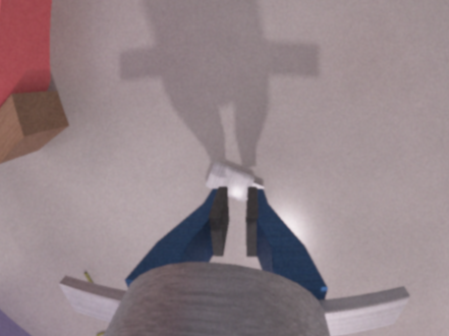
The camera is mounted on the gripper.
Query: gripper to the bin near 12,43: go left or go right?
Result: Left.
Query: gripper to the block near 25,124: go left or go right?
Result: Left.
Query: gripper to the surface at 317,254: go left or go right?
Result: Right.
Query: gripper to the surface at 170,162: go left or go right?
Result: Left.
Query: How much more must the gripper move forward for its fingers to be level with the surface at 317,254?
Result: 1.2in.
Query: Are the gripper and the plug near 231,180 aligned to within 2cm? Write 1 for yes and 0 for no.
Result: 1
